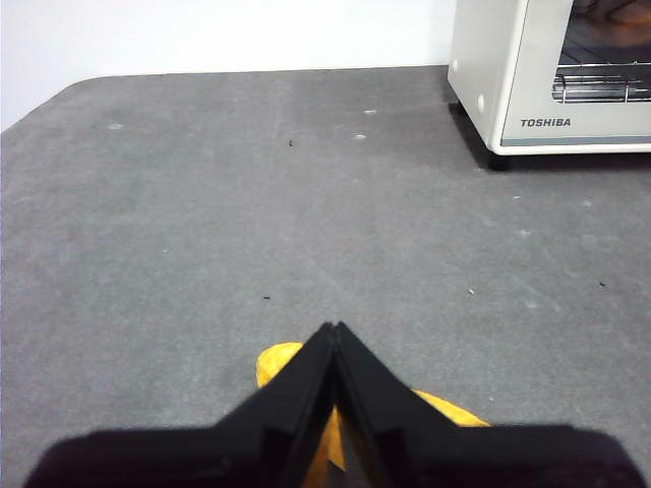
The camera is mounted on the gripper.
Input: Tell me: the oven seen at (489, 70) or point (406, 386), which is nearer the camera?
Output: point (406, 386)
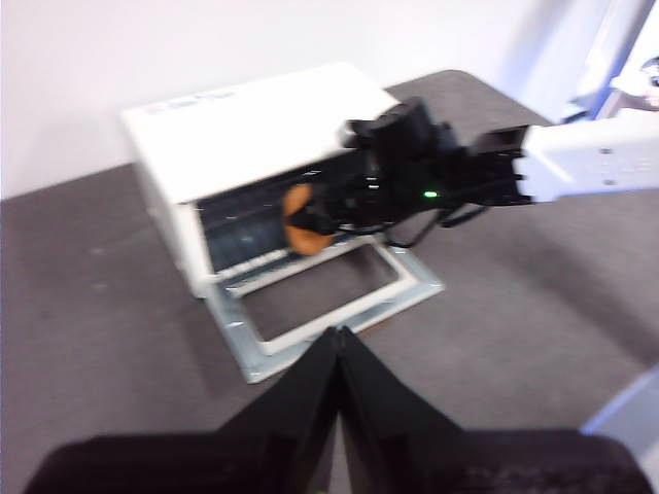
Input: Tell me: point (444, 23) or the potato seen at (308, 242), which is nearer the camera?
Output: potato seen at (308, 242)
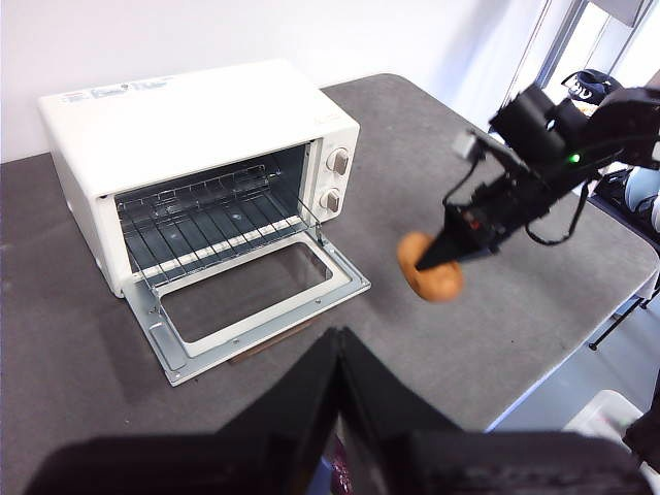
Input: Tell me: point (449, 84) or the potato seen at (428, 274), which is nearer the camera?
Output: potato seen at (428, 274)
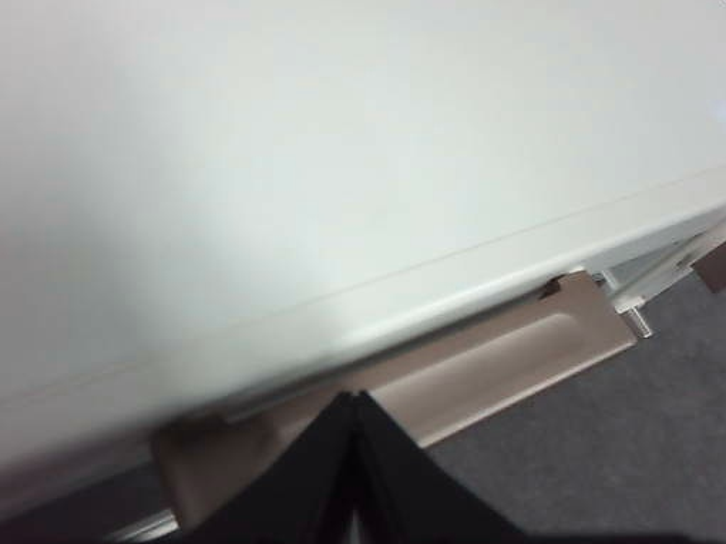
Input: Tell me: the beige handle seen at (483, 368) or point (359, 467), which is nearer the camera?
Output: point (359, 467)
